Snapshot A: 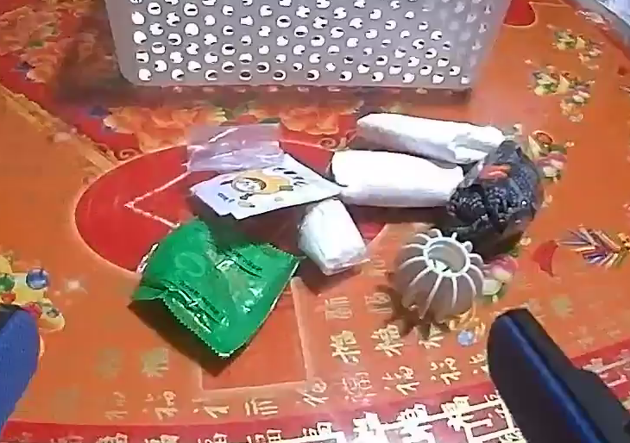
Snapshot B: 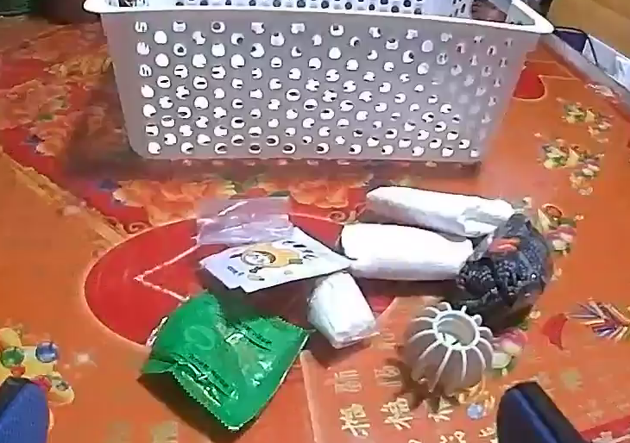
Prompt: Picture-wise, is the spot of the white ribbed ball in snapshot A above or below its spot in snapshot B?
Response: above

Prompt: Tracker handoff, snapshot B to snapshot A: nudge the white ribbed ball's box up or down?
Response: up

